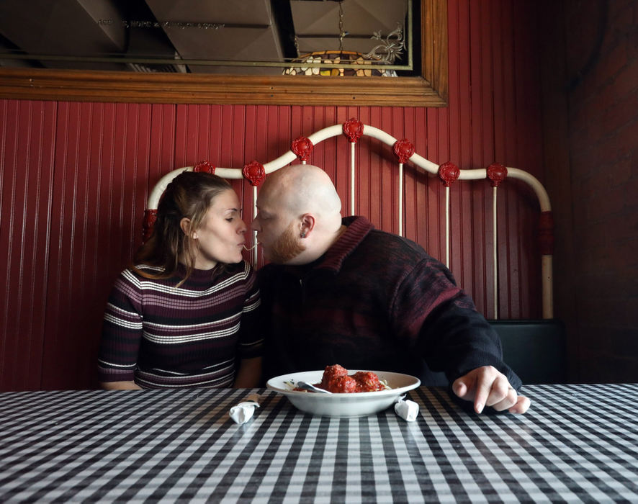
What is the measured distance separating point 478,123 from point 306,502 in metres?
1.78

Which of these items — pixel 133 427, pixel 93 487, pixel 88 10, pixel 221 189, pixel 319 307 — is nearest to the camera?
pixel 93 487

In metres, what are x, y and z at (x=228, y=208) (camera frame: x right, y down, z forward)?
(-0.29, -0.14, 1.59)

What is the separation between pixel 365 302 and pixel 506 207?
3.04ft

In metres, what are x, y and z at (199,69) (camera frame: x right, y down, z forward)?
(-0.47, -0.73, 1.94)

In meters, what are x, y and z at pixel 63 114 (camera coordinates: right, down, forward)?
(-1.02, -0.54, 1.94)

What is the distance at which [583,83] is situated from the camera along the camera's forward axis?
5.69 ft

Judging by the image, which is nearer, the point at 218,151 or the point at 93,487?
the point at 93,487

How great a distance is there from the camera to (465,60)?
1.98 metres

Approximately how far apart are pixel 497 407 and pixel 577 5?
5.41ft

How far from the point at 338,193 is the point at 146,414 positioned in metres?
1.28

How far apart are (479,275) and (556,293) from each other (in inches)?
11.7

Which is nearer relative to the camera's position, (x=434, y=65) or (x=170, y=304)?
(x=170, y=304)

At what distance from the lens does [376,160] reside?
1931 millimetres

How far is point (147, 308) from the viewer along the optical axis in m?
1.43

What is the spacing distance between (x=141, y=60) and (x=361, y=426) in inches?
69.3

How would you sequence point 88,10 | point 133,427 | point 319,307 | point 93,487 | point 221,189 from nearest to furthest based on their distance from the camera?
point 93,487 < point 133,427 < point 319,307 < point 221,189 < point 88,10

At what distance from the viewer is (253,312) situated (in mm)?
1570

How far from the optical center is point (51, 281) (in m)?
1.88

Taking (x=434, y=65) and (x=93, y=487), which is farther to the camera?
(x=434, y=65)

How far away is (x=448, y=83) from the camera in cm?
197

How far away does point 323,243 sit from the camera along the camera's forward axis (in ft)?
4.81

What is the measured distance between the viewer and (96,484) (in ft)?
1.72
